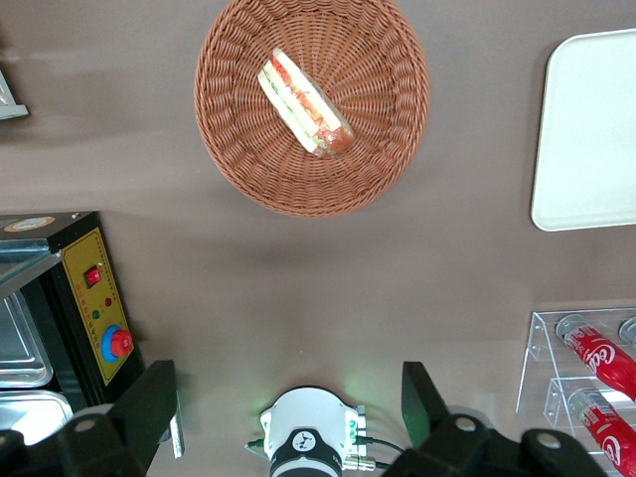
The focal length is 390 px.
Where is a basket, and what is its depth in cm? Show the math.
Position in the image: (383, 109)
Opposite edges: (195, 108), (427, 108)
Span in pixels = 427 - 195 = 232 px
Actual span ≈ 29.1 cm
Distance = focal length × actual span / span in pixels = 390 × 29.1 / 232 = 48.9 cm
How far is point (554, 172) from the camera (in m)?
0.558
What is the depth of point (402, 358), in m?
0.696
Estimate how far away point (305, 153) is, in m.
0.544
